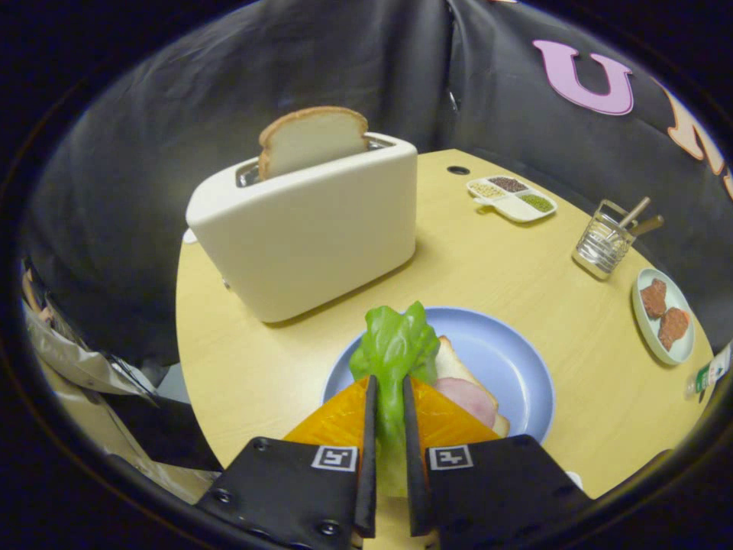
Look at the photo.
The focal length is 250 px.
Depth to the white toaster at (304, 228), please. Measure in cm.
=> It's about 19 cm away.
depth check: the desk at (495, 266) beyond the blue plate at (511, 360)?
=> Yes.
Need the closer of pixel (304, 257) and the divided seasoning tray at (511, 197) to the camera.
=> I'd say pixel (304, 257).
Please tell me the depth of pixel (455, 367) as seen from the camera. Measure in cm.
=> It's 19 cm away.
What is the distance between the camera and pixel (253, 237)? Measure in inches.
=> 7 in, roughly.
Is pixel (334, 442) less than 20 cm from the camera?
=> Yes.
